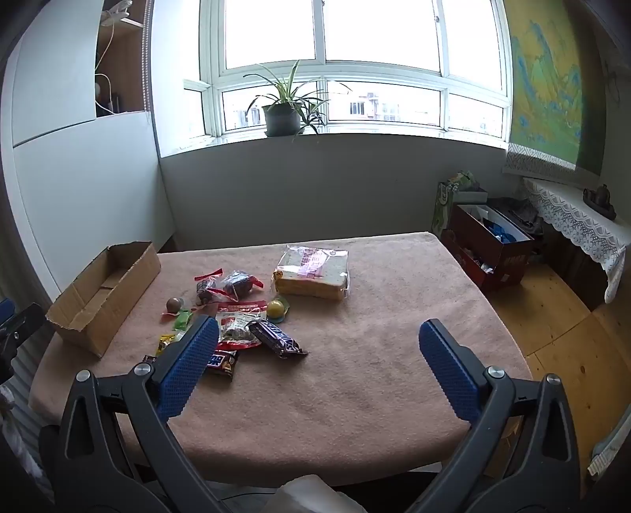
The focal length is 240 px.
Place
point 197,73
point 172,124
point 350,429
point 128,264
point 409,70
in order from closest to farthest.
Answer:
point 350,429 → point 128,264 → point 172,124 → point 197,73 → point 409,70

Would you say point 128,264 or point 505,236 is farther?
point 505,236

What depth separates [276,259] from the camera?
449 millimetres

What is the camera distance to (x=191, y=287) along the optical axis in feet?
1.260

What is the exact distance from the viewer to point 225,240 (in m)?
0.932

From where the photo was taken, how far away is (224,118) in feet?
4.365

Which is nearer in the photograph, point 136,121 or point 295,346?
point 295,346

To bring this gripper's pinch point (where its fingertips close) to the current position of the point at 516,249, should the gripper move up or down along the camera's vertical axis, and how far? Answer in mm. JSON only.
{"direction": "up", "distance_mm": 35}

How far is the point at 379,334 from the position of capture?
0.944ft

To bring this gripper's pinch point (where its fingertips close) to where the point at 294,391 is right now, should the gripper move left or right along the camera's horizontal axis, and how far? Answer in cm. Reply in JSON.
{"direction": "left", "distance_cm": 2.5}

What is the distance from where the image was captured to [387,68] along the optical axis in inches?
46.63

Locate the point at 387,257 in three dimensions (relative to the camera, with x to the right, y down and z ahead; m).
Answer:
(0.130, 0.015, 0.432)

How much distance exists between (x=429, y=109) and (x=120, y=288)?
72.74 inches

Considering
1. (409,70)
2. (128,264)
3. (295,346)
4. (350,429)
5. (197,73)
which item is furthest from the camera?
(409,70)

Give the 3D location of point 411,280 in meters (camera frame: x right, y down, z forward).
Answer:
(0.155, 0.050, 0.374)

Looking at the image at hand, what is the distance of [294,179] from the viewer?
0.833 metres

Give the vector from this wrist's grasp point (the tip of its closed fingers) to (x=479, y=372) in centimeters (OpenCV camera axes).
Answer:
(5.5, 0.6, -6.7)

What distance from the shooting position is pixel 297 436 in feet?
0.594

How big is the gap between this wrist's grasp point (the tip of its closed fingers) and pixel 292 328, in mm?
193

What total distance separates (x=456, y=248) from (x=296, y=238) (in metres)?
0.606

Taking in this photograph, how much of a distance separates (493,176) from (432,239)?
73.8cm

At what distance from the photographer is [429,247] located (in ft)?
1.475

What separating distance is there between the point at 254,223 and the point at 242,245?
10.9 centimetres

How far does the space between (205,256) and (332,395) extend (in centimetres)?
37.3

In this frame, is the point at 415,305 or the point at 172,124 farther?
the point at 172,124

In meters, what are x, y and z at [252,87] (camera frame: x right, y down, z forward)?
(-0.403, -1.022, 1.246)

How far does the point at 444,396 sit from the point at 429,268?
0.241 meters
